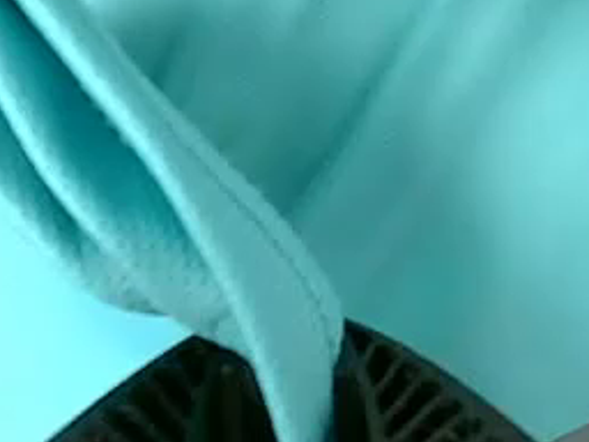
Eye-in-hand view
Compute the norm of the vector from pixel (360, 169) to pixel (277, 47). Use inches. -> Around 1.1 inches.
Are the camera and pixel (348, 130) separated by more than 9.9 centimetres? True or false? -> true
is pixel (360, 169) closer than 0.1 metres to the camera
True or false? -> false
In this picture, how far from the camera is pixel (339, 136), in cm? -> I'd say 19.1 centimetres.
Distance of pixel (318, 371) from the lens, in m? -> Estimated at 0.126 metres.
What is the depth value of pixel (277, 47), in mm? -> 188 millimetres or so.
